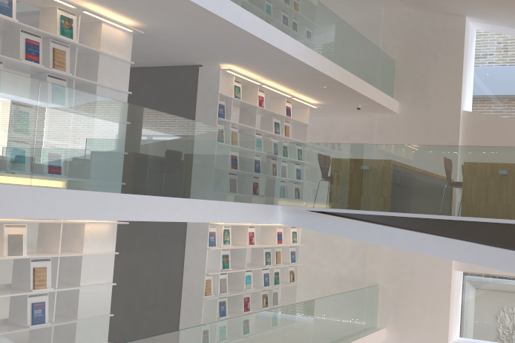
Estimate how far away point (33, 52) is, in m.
5.954
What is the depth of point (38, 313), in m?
6.128
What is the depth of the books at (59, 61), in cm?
626.2
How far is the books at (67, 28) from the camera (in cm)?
632.5
